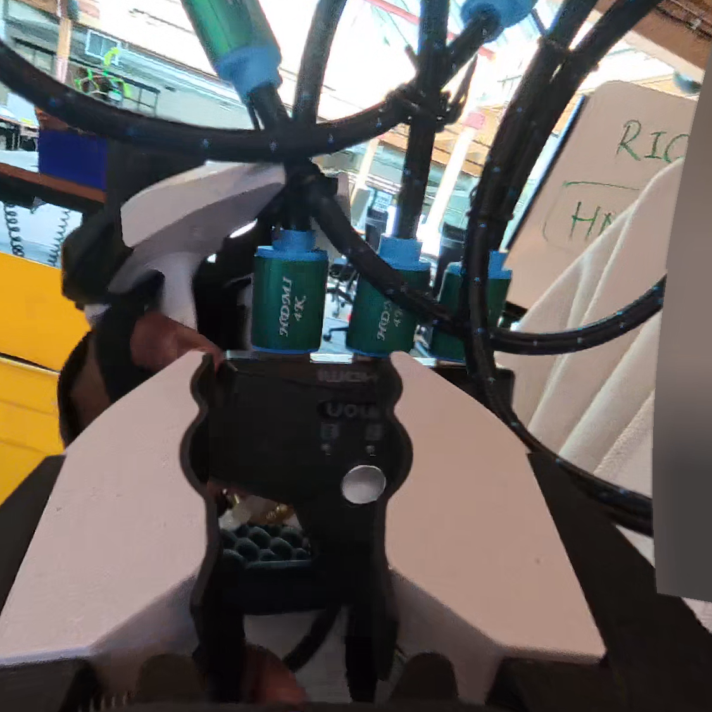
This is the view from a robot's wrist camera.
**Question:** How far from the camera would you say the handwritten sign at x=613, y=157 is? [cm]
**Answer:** Approx. 68.8 cm

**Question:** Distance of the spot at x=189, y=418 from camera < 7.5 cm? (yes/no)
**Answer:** No

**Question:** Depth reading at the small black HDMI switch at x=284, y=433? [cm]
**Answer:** Approx. 13.7 cm

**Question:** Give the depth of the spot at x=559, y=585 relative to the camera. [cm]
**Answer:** Approx. 7.0 cm

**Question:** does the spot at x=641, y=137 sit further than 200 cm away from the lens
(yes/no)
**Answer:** No

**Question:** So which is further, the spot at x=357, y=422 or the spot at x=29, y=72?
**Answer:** The spot at x=357, y=422

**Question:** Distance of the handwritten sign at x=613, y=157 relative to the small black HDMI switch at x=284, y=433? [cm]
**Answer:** Approx. 68.9 cm

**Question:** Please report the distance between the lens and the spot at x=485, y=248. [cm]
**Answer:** Approx. 12.7 cm

